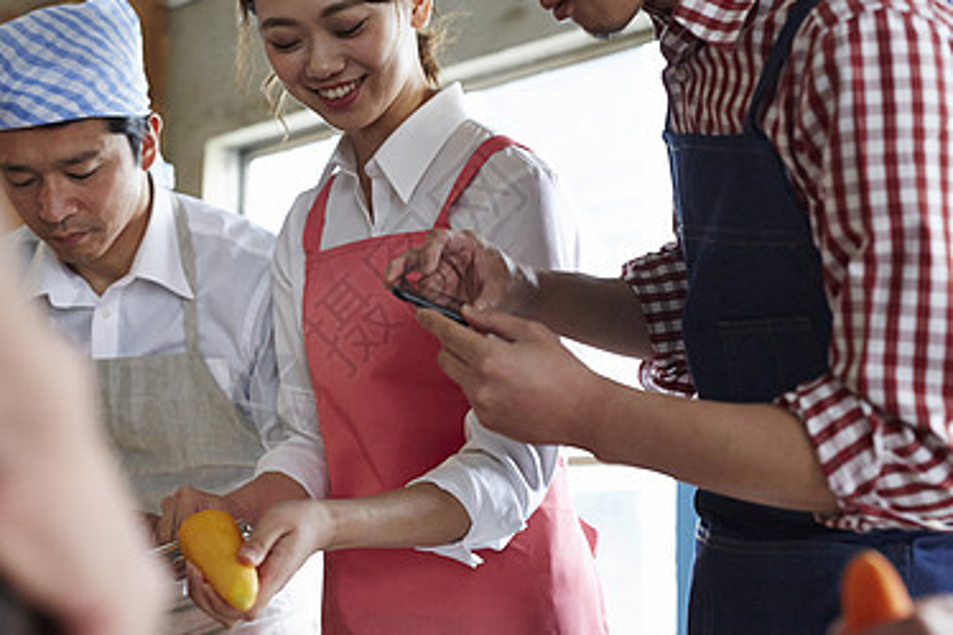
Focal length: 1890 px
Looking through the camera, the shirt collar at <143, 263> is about 2.30 m away.
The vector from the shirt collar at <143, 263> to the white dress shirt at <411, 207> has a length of 0.43 m.
